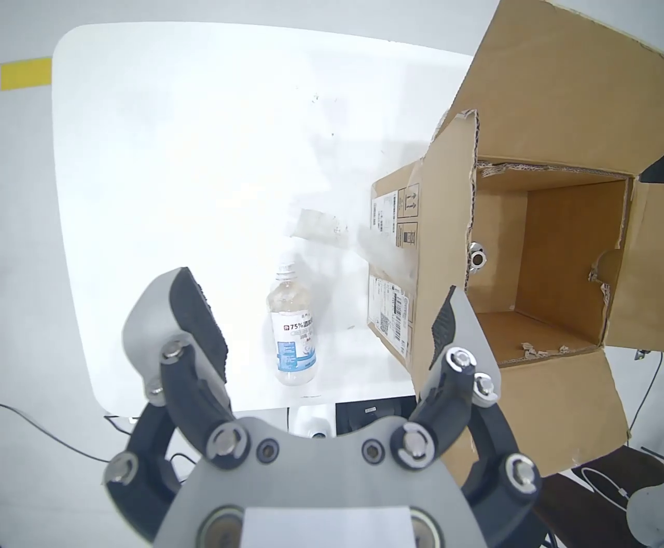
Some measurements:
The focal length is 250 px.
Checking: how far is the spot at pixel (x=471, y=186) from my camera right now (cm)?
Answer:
14.4
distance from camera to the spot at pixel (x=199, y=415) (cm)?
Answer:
6.4
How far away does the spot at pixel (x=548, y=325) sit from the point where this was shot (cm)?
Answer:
39.1
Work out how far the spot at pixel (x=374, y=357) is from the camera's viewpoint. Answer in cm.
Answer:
45.2
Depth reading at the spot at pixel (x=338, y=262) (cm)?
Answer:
40.6
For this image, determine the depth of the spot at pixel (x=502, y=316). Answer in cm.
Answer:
44.0
